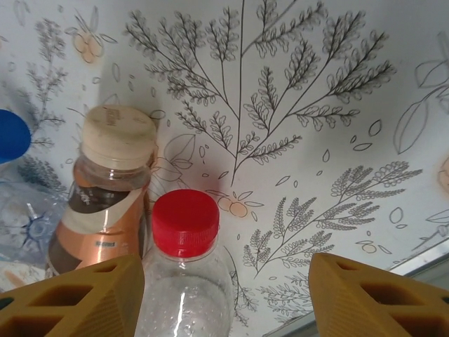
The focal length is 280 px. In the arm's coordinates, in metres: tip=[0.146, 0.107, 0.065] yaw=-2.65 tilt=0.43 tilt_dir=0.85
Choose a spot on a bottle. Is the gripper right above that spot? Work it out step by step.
Bottle: at (187, 301)
Spot straight below the gripper: (269, 180)
Offset right in the image ≈ -0.026 m
Offset up in the image ≈ -0.054 m
Image right, in the arm's axes = (cos(yaw), sin(yaw)) = (cos(-2.65), sin(-2.65)) = (-0.882, -0.472)
Image up, in the arm's axes = (-sin(yaw), cos(yaw)) = (0.472, -0.882)
Move = offset right · image right + offset up · image up = -0.026 · (-0.882, -0.472) + (-0.054) · (0.472, -0.882) = (-0.003, 0.060) m
Target = tip + move = (0.146, 0.107) + (-0.003, 0.060) = (0.143, 0.167) m
Length of the move = √((-0.003)² + 0.060²) = 0.060 m
Lined up (within 0.02 m)? 0.060 ≥ 0.02, so no
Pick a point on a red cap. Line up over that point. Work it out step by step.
Red cap: at (186, 214)
Spot straight below the gripper: (269, 180)
Offset right in the image ≈ -0.029 m
Offset up in the image ≈ -0.006 m
Image right, in the arm's axes = (cos(yaw), sin(yaw)) = (cos(-2.65), sin(-2.65)) = (-0.882, -0.472)
Image up, in the arm's axes = (-sin(yaw), cos(yaw)) = (0.472, -0.882)
Move = offset right · image right + offset up · image up = -0.029 · (-0.882, -0.472) + (-0.006) · (0.472, -0.882) = (0.023, 0.019) m
Target = tip + move = (0.146, 0.107) + (0.023, 0.019) = (0.169, 0.126) m
Length of the move = √(0.023² + 0.019²) = 0.030 m
Lined up before moving (within 0.02 m)? 0.030 ≥ 0.02, so no
